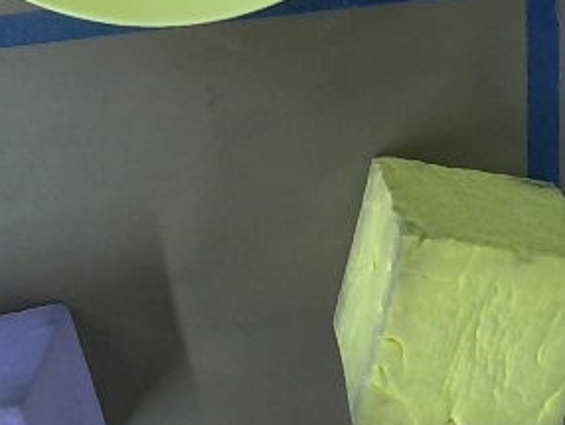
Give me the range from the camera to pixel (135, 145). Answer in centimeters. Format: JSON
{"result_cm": 29.0}
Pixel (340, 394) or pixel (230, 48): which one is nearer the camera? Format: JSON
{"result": "pixel (230, 48)"}
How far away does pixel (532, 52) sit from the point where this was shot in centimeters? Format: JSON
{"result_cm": 28.3}
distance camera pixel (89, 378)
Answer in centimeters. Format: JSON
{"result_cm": 31.7}
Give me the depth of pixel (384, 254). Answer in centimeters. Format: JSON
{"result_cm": 25.7}
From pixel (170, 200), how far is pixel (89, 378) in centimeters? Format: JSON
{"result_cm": 7.1}
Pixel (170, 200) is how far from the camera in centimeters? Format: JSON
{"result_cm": 29.8}
